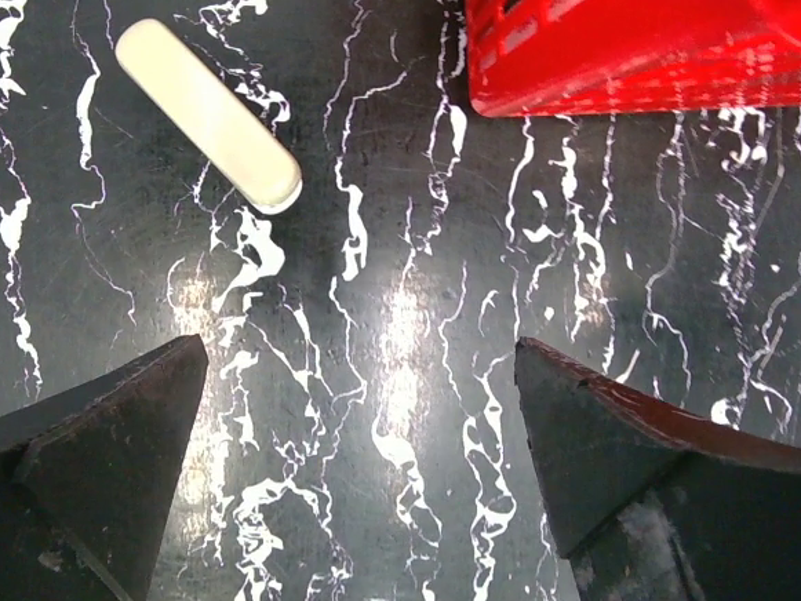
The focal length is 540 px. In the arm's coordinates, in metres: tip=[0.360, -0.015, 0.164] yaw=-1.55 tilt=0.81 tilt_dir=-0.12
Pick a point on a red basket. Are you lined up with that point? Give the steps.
Red basket: pixel (586, 25)
Where the gripper would land, going straight down: (319, 292)
Offset right in the image: about 0.068 m
Offset up in the image: about 0.093 m
Image right, in the arm's axes = (cos(yaw), sin(yaw)) = (cos(-1.55), sin(-1.55)) = (0.021, -1.000)
Image up, in the arm's axes = (-sin(yaw), cos(yaw)) = (1.000, 0.021)
Move = offset right * image right + offset up * image up = 0.068 * (0.021, -1.000) + 0.093 * (1.000, 0.021) = (0.094, -0.066) m
Goal = tip + move = (0.360, -0.015) + (0.094, -0.066) = (0.454, -0.081) m
Length of the move = sqrt(0.094^2 + (-0.066)^2) = 0.115 m
Lined up (within 0.02 m)? 0.115 >= 0.02, so no
